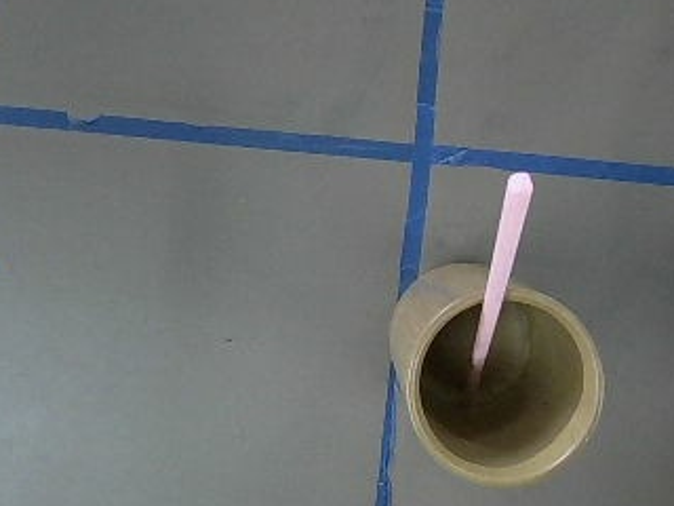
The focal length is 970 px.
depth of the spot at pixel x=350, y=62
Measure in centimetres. about 52.0 centimetres
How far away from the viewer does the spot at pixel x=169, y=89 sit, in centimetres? about 52.3 centimetres
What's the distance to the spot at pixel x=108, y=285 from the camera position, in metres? about 0.533 metres
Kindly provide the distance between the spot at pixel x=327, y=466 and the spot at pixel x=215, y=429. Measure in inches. about 2.5 inches
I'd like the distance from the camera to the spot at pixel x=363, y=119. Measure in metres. about 0.522 metres
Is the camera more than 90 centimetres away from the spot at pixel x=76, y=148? nope
